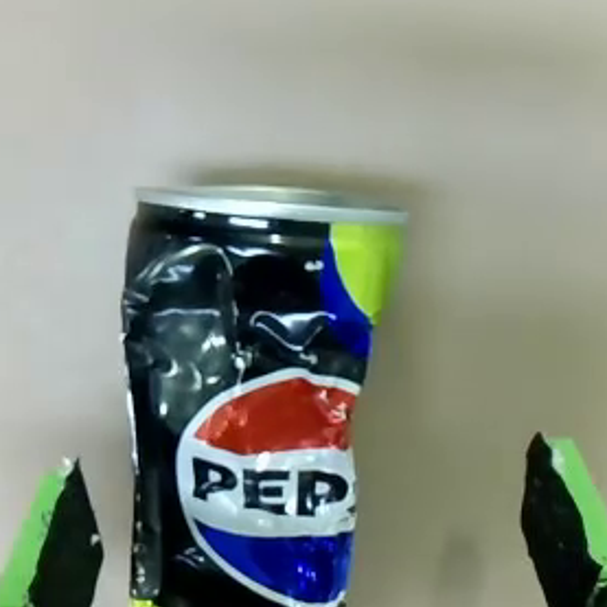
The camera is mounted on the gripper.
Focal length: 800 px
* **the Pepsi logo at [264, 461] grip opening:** 32mm.
